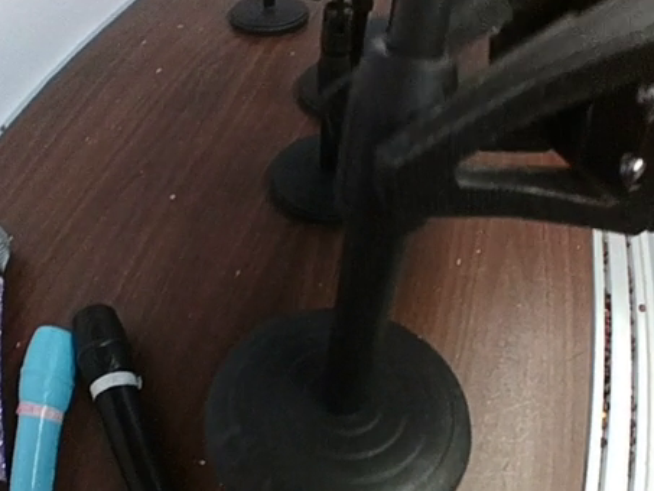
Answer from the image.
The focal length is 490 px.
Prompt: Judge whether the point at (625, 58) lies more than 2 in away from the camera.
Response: yes

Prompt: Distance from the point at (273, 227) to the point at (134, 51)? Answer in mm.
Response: approx. 379 mm

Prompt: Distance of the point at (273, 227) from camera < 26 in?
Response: yes

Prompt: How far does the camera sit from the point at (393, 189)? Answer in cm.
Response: approx. 10.4 cm

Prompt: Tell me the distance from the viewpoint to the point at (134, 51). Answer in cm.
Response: approx. 61.1 cm

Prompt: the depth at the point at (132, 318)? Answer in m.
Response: approx. 0.384 m

